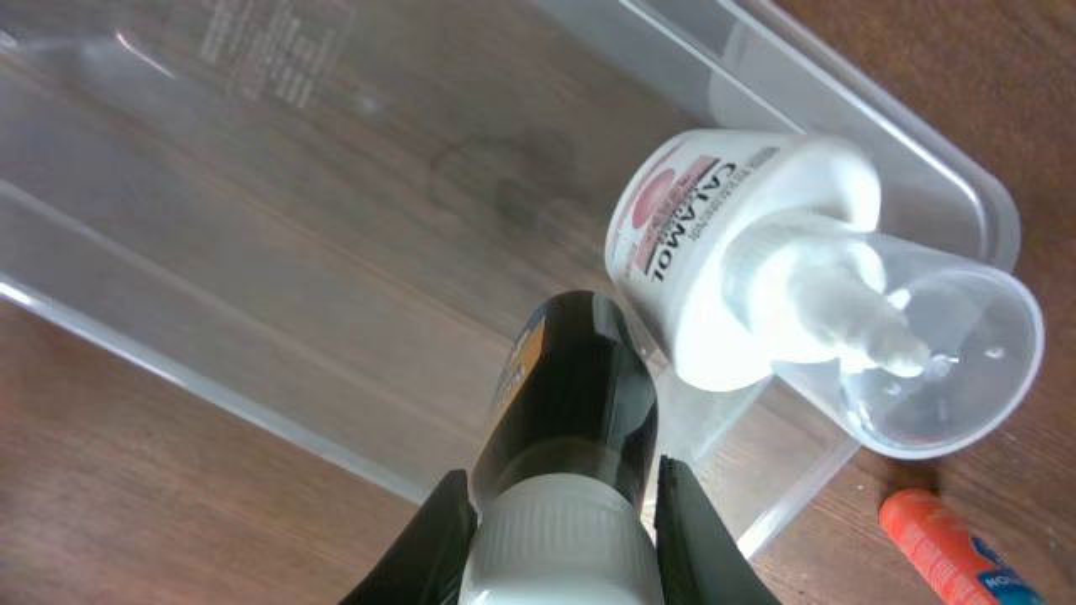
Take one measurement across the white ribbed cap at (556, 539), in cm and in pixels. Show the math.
Real span ≈ 2.5 cm
Opposite edges: (474, 539), (648, 539)
Apparent span = 648 − 474 = 174 px
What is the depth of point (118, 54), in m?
0.20
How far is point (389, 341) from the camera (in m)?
0.23
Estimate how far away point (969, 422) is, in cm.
8.7
